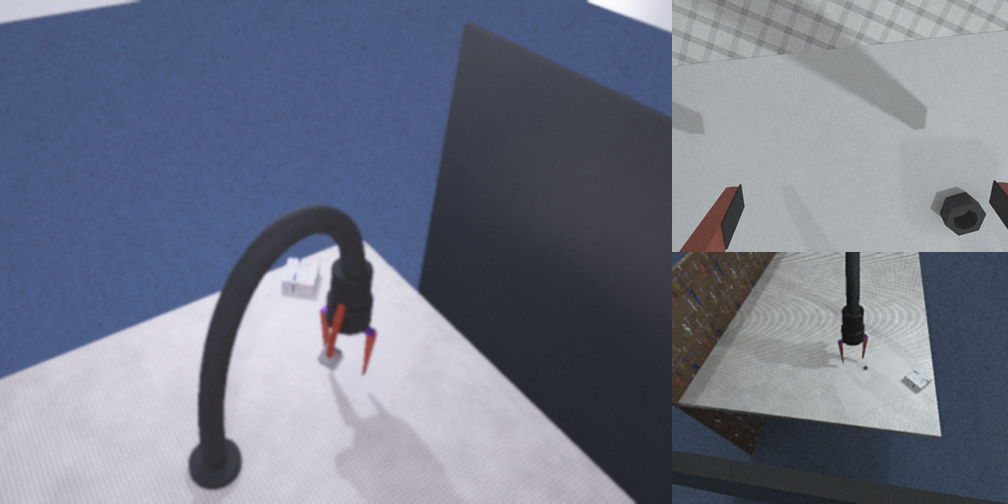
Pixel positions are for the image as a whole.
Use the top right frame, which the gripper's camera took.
The nut sits on which side of the fingers, left or right? Right.
What's the along-axis gap between the gripper tips and the nut? Still 2.9 cm.
up or down in the cam view to aim at the nut Down.
